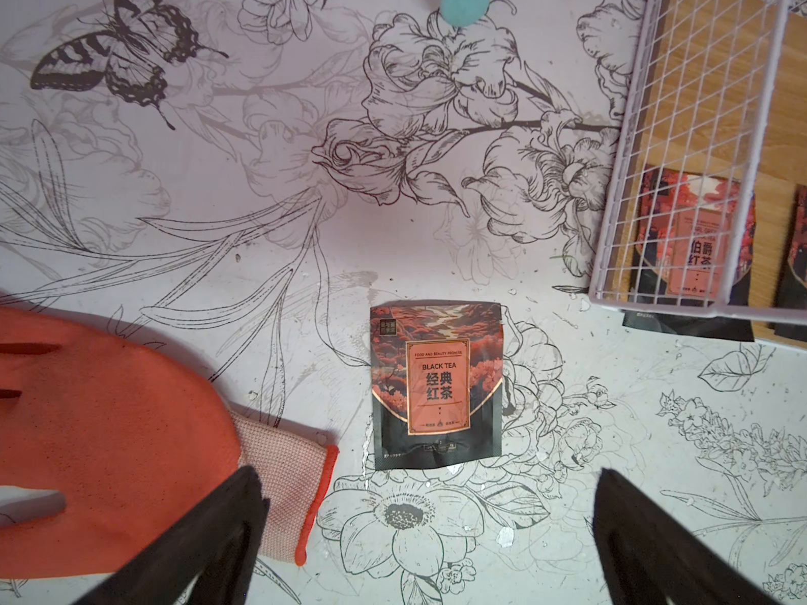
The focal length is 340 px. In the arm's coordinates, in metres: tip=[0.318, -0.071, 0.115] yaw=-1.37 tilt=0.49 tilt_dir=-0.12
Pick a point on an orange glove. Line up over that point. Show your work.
Orange glove: pixel (108, 425)
Spot straight below the gripper: (401, 386)
Error right in the picture ~ -0.145 m
Error up in the picture ~ -0.010 m
Picture right, in the arm's axes = (cos(yaw), sin(yaw)) = (cos(-1.37), sin(-1.37)) = (0.199, -0.980)
Picture up, in the arm's axes = (-sin(yaw), cos(yaw)) = (0.980, 0.199)
Move = error right * picture right + error up * picture up = -0.145 * (0.199, -0.980) + (-0.010) * (0.980, 0.199) = (-0.039, 0.140) m
Goal = tip + move = (0.318, -0.071) + (-0.039, 0.140) = (0.279, 0.069) m
Length of the move = sqrt((-0.039)**2 + 0.140**2) = 0.145 m
Lined up before moving (within 0.02 m)? 0.145 >= 0.02, so no
